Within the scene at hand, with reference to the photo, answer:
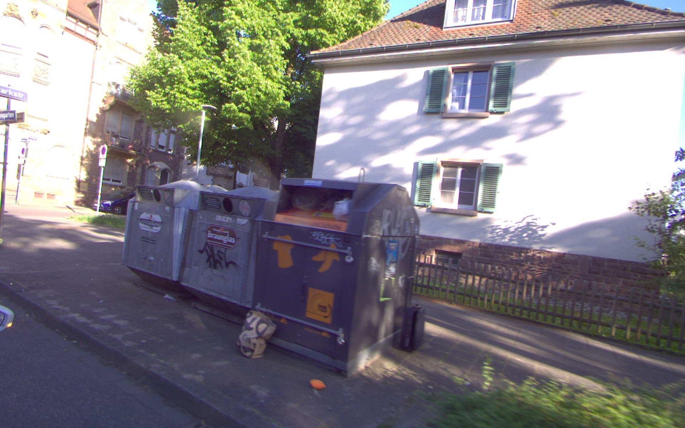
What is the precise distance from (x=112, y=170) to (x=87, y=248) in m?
22.9

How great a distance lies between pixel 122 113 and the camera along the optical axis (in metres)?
27.4

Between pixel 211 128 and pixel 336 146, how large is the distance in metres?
8.57

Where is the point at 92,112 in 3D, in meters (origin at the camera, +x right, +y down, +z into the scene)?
(-18.14, -7.73, 25.43)

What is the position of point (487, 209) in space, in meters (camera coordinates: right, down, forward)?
(4.11, -0.38, 10.05)

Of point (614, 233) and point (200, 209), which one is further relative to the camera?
point (614, 233)

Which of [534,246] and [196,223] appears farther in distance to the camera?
[534,246]

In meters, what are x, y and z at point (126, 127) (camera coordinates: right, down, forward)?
(-17.26, -7.37, 27.91)

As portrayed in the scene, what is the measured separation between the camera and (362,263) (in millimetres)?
3054

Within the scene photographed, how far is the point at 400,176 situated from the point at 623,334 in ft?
22.3

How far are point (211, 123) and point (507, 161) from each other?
1312 centimetres

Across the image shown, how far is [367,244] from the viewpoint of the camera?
3.18 meters

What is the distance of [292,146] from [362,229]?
1677 centimetres

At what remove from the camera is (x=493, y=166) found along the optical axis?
1003cm

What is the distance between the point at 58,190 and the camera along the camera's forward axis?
24.2m

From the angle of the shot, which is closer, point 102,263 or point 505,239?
point 102,263

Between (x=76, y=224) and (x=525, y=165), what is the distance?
15.5 m

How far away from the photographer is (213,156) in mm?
19465

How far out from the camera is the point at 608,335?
601cm

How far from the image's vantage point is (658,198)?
7731 millimetres

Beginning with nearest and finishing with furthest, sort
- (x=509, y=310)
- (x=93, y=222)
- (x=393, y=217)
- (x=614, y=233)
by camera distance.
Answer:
(x=393, y=217)
(x=509, y=310)
(x=614, y=233)
(x=93, y=222)

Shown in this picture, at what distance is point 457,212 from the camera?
1040 centimetres

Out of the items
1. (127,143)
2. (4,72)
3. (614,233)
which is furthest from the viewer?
(127,143)
